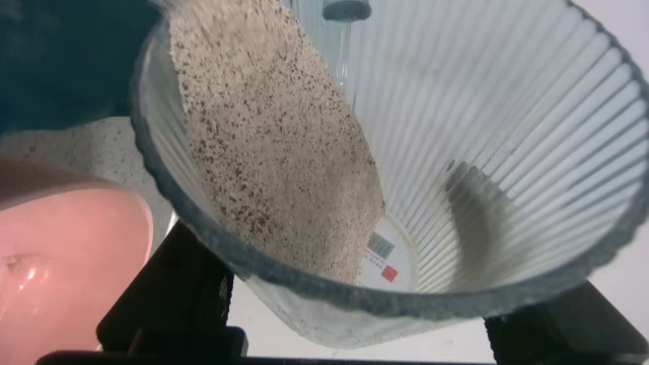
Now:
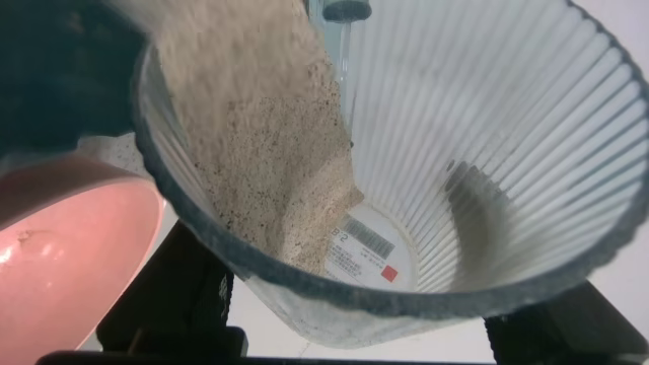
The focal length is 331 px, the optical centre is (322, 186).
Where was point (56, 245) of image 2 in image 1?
[46, 268]
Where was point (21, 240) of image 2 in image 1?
[10, 265]
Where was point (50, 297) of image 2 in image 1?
[45, 324]
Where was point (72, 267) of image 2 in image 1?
[67, 290]
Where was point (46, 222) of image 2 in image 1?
[34, 243]
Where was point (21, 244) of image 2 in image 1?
[10, 269]
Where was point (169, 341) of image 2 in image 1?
on the gripper
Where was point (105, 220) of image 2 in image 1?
[97, 237]
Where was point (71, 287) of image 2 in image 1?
[67, 311]
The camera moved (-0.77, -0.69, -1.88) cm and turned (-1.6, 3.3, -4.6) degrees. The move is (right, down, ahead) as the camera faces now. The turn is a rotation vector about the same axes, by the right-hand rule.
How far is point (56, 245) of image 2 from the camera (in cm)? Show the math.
Match in image 1: (46, 268)
Lens distortion: small
Corrected for the turn = (46, 268) rotated by (1.6, -3.3, 4.6) degrees = (8, 238)
Disparity in x = 8 − 56 = -48 px
Pixels from centre = 8 − 322 = -314 px
Depth = (focal length × move right − pixels from centre × move ahead) / disparity = (331 × (-0.77) − (-314) × (-1.88)) / (-48) = (-254.87 − 590.32) / (-48) = -845.19 / (-48) = 17.6 cm
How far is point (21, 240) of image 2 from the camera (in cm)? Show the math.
Match in image 1: (10, 265)
Lens distortion: small
Corrected for the turn = (10, 265) rotated by (1.6, -3.3, 4.6) degrees = (-32, 232)
Disparity in x = -32 − 21 = -53 px
Pixels from centre = -32 − 322 = -354 px
Depth = (focal length × move right − pixels from centre × move ahead) / disparity = (331 × (-0.77) − (-354) × (-1.88)) / (-53) = (-254.87 − 665.52) / (-53) = -920.39 / (-53) = 17.4 cm
